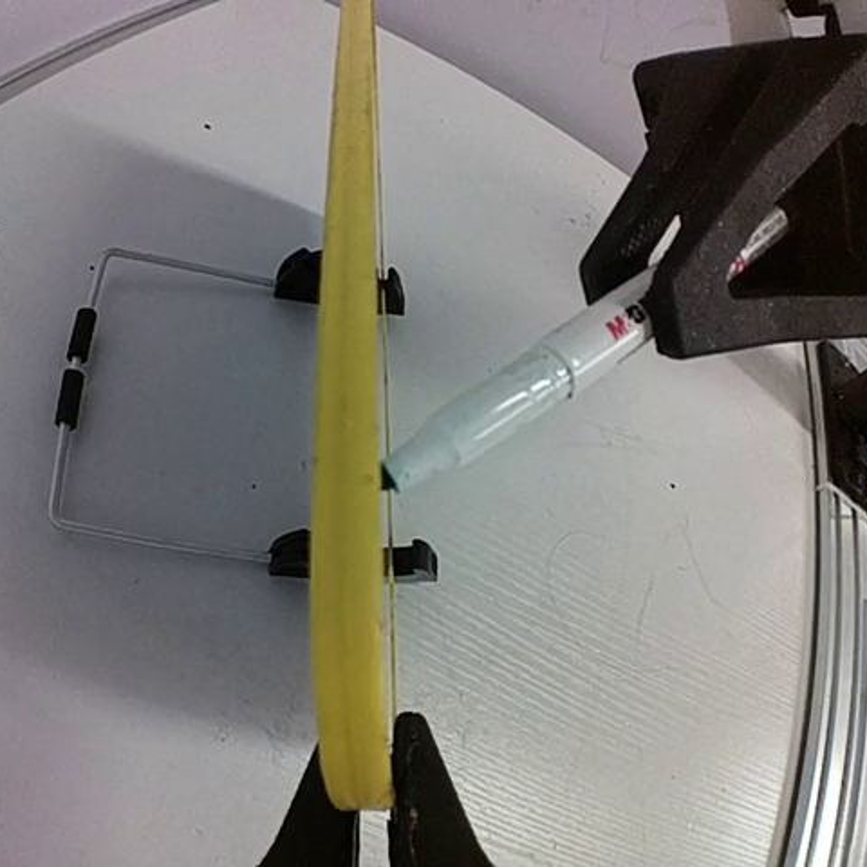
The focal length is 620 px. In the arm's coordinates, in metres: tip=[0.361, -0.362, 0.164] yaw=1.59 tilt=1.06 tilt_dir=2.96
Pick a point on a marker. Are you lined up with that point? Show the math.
Marker: pixel (611, 329)
Spot straight below the gripper: (252, 757)
Offset right in the picture ~ 0.019 m
Offset up in the picture ~ 0.053 m
Picture right, in the arm's axes = (cos(yaw), sin(yaw)) = (cos(1.59), sin(1.59)) = (-0.019, 1.000)
Picture up, in the arm's axes = (-sin(yaw), cos(yaw)) = (-1.000, -0.019)
Move = offset right * picture right + offset up * picture up = 0.019 * (-0.019, 1.000) + 0.053 * (-1.000, -0.019) = (-0.053, 0.018) m
Target = tip + move = (0.361, -0.362) + (-0.053, 0.018) = (0.308, -0.344) m
Length of the move = sqrt((-0.053)**2 + 0.018**2) = 0.056 m
Lined up (within 0.02 m)? 0.056 >= 0.02, so no
